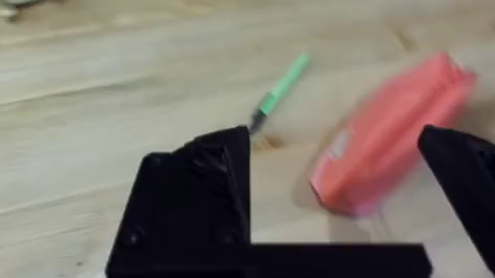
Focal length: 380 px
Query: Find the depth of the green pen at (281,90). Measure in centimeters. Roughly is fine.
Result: 50 cm.
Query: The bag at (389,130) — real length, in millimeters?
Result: 229 mm.
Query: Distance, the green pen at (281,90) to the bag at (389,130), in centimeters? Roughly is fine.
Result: 15 cm.
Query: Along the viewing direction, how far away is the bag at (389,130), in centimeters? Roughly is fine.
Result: 40 cm.
